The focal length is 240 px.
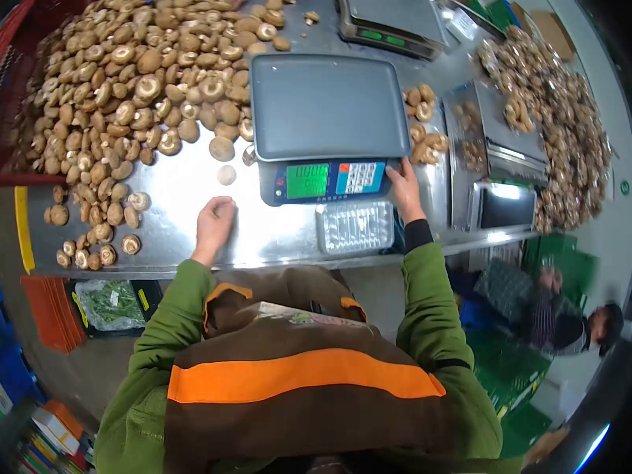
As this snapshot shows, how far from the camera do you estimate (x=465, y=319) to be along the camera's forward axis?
1631 millimetres

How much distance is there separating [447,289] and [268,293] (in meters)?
0.309

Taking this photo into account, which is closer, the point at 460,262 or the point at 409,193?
the point at 409,193

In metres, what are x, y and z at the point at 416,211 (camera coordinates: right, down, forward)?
(0.202, -0.049, 0.452)

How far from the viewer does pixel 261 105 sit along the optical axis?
410mm

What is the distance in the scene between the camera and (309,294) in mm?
392

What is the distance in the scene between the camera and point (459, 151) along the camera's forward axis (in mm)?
593

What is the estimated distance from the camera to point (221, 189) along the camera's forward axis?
1934 millimetres

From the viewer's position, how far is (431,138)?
57.7 centimetres

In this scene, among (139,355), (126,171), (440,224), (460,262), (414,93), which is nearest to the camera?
(139,355)

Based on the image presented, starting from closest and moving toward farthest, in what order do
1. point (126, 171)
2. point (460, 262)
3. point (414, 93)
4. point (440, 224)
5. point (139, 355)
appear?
point (139, 355) → point (126, 171) → point (414, 93) → point (440, 224) → point (460, 262)

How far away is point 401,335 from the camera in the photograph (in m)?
0.367

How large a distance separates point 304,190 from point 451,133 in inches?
19.97

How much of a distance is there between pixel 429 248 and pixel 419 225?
6.7 cm

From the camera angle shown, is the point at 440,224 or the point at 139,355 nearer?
the point at 139,355

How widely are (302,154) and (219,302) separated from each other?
1.071 feet

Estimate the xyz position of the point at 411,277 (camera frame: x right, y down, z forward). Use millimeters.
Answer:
(175, 74, 415)

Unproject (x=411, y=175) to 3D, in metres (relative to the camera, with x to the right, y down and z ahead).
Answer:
(0.204, -0.127, 0.475)

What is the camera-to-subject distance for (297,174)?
0.493 m

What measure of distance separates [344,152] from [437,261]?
275mm

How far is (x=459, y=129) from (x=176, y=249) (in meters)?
0.846

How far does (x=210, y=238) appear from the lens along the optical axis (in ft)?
1.332

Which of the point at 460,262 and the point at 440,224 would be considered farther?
the point at 460,262
